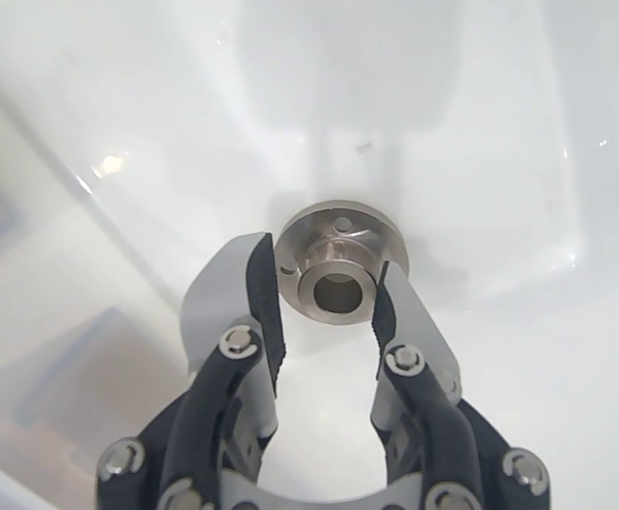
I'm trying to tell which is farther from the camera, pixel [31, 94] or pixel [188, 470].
pixel [31, 94]

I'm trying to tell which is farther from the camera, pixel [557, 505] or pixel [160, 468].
pixel [557, 505]

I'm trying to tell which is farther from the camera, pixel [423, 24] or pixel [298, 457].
pixel [298, 457]

